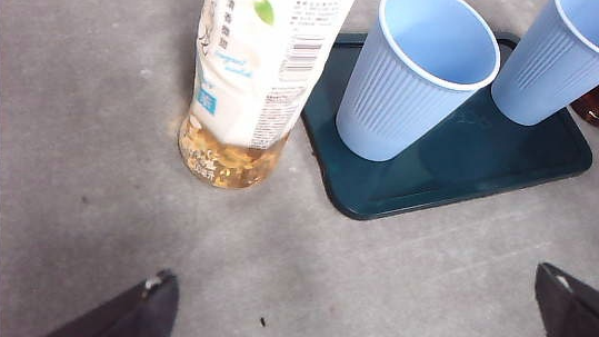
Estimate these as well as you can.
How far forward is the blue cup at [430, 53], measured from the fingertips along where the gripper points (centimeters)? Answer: 26.9
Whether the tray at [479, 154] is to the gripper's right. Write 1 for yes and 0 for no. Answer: 1
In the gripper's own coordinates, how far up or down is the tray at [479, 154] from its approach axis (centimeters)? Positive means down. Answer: 7.8
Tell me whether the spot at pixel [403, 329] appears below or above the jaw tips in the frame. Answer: below
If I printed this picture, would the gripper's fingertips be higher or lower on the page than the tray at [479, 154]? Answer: lower
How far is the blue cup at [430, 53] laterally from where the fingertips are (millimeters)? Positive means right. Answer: 52
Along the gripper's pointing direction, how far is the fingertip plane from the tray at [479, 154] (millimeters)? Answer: 308
